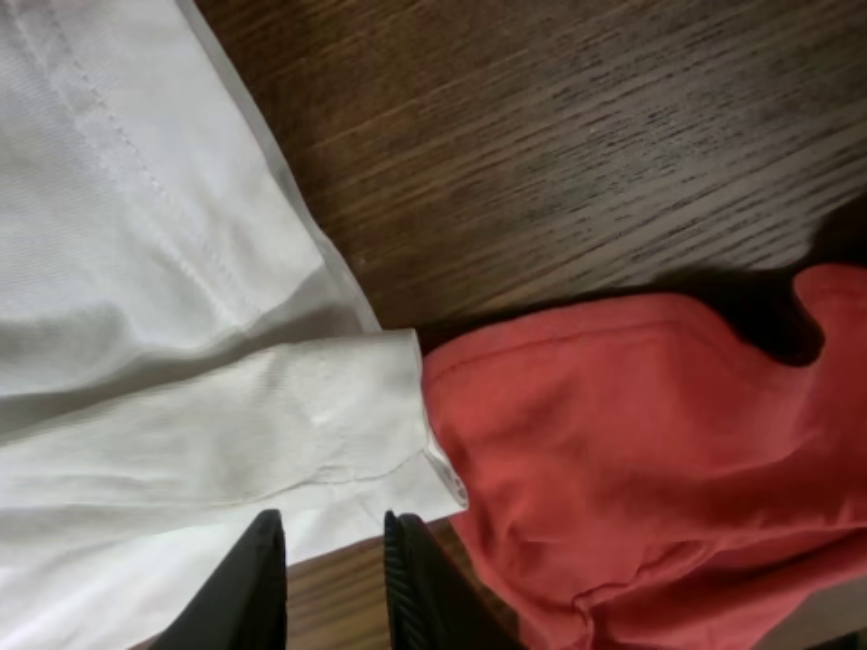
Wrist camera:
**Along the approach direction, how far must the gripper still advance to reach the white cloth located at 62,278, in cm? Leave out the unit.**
3

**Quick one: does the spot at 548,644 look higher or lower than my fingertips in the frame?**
Lower.

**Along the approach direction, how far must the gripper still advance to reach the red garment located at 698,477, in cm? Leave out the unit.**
8

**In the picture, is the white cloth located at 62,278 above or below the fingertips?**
Above.

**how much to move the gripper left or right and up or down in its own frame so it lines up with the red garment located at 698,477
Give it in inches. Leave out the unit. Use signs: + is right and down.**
(4, 2)

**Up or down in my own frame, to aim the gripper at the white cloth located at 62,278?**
up

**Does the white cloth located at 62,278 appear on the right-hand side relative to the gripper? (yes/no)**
No.

